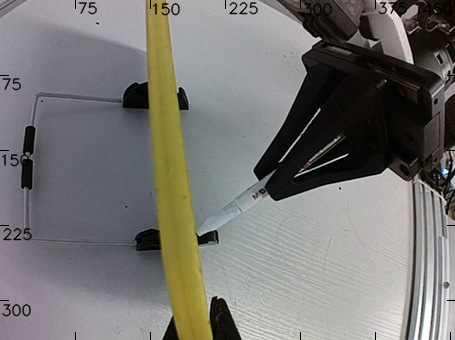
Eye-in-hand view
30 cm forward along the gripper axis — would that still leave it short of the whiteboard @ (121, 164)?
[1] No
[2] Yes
1
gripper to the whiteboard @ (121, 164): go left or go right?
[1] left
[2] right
1
